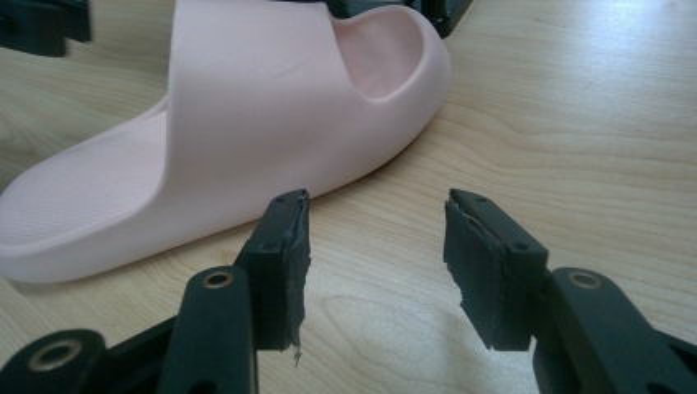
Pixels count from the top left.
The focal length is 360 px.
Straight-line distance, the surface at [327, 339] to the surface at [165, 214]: 9.2 cm.
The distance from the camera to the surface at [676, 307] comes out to 12.1 cm.
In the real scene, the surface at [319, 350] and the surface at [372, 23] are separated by 16.8 cm, point to point.
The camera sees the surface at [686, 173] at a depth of 15.0 cm.
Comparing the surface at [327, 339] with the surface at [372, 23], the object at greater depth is the surface at [372, 23].
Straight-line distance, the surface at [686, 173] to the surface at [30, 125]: 43.5 cm.
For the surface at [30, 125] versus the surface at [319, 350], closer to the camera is the surface at [319, 350].
